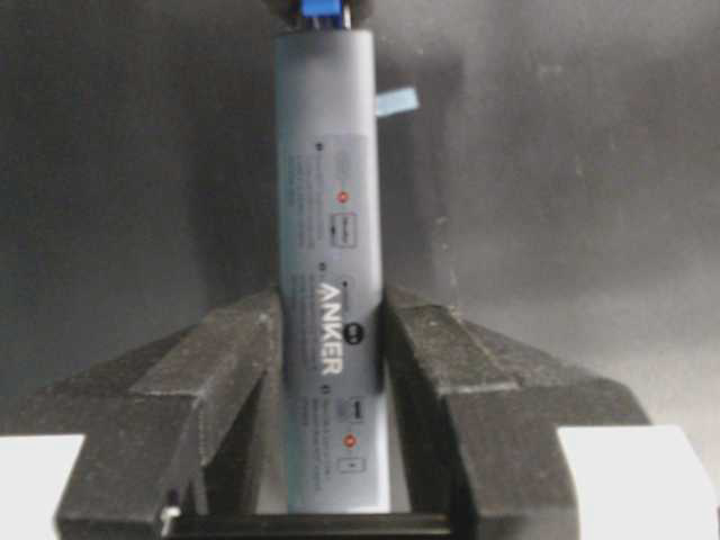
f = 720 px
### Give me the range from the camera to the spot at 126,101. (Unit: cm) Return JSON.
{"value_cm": 24.5}

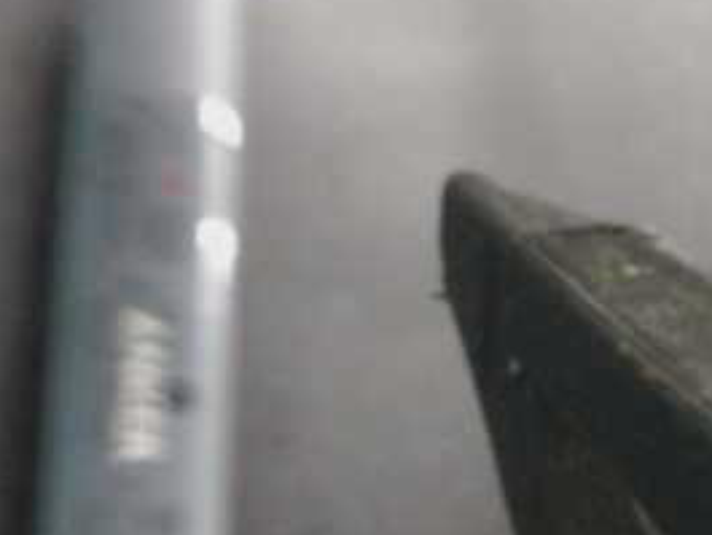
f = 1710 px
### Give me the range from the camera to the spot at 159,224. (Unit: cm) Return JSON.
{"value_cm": 24.1}

